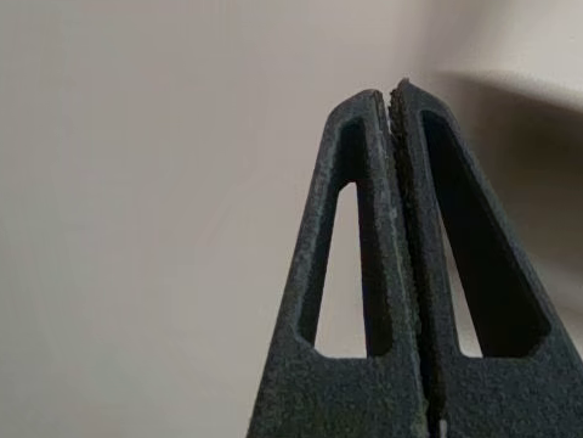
3D dist the spot at pixel [220, 274] to the spot at pixel [126, 236] - 7 inches
the spot at pixel [464, 33] distance to camera - 46 inches
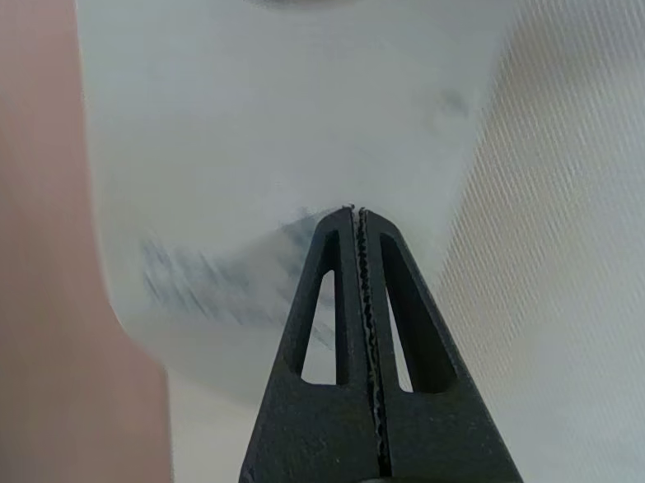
3D dist the spot at pixel [53, 364] to the spot at pixel [585, 471] - 16 inches
the spot at pixel [623, 45] distance to camera - 5 inches
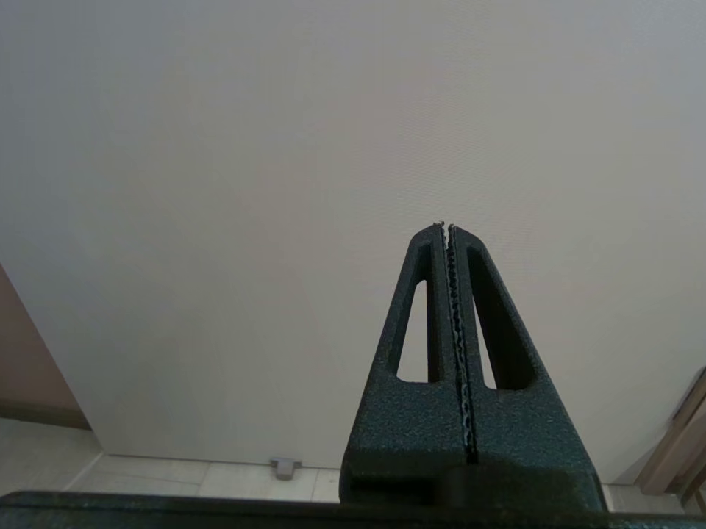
3D dist the spot at pixel [671, 132] to the spot at pixel [200, 486] - 36 inches
the spot at pixel [644, 67] distance to camera - 15 inches
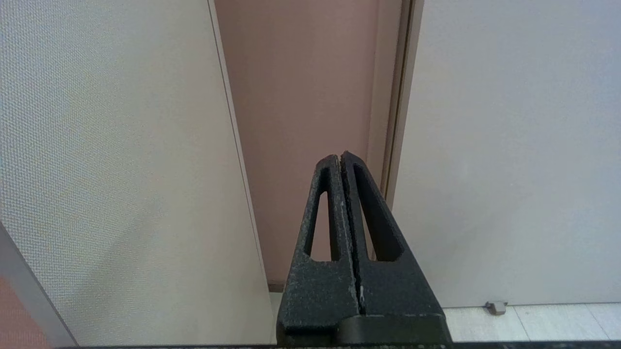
3D dist the spot at pixel [70, 243] to the spot at pixel [182, 68] - 9 inches
the spot at pixel [604, 216] distance to camera - 26 inches
